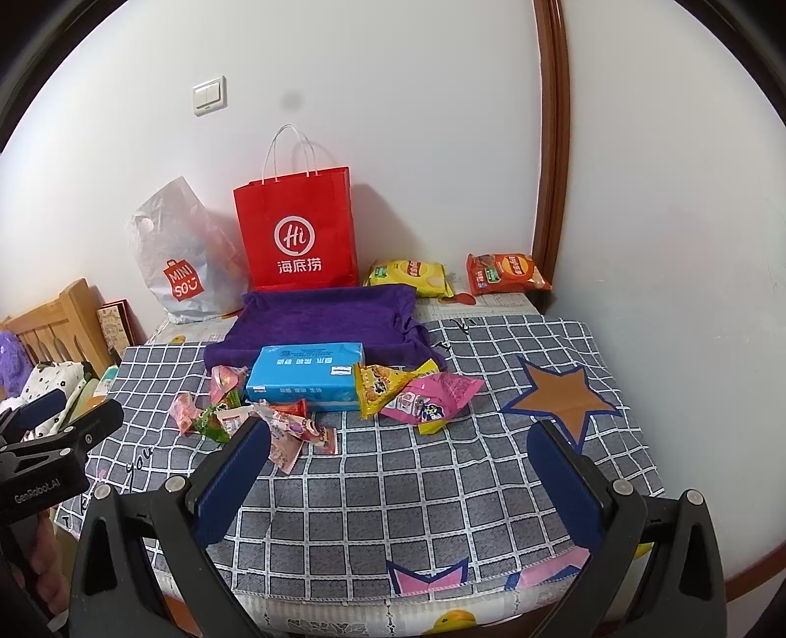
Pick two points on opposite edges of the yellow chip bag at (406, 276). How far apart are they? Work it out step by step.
Physical size ~ 16.8 cm
Endpoints: (369, 273), (446, 281)
Apparent size = sqrt((446 - 369)**2 + (281 - 273)**2) = 77 px
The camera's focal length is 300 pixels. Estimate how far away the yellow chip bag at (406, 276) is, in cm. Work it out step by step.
Depth = focal length * physical size / apparent size = 300 * 16.8 / 77 = 65.5 cm
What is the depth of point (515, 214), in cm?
67.8
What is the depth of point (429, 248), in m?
0.713
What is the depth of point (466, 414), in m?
0.387
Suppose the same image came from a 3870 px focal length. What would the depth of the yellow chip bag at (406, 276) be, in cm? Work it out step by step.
Depth = focal length * physical size / apparent size = 3870 * 16.8 / 77 = 844.4 cm
